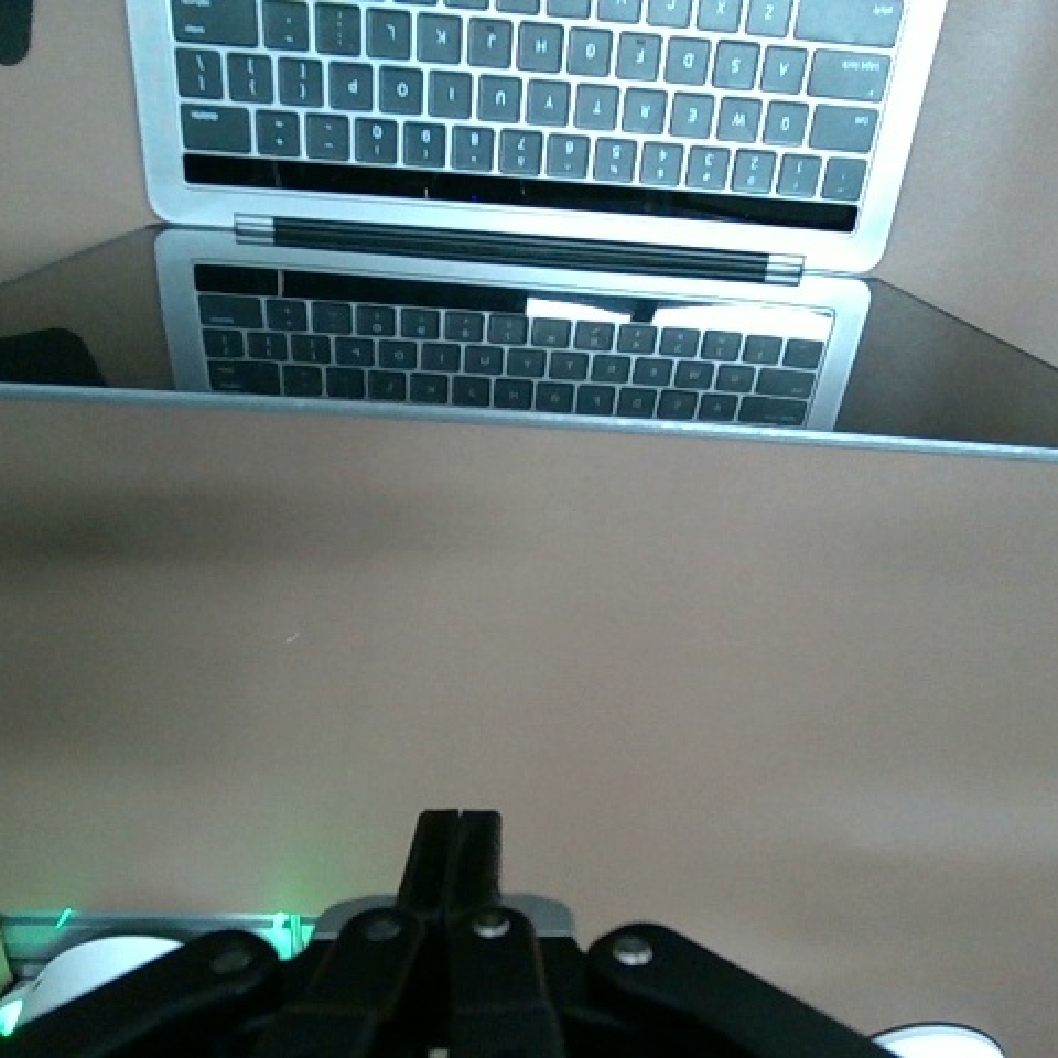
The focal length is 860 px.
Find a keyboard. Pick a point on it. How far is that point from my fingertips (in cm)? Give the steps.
Where the fingertips would meet: pixel (460, 861), depth ≈ 16.4 cm
Keyboard: pixel (699, 98), depth ≈ 32.8 cm
Forward = object depth − fingertip depth = 32.8 − 16.4 = 16.4 cm
Right of the fingertips ≈ 8.2 cm
Down from the fingertips ≈ -23.2 cm
Straight-line distance = √(forward² + right² + down²) = √(16.4² + 8.2² + (-23.2)²) = 29.6 cm
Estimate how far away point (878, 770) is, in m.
0.493
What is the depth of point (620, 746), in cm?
47.6
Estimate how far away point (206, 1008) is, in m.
0.101
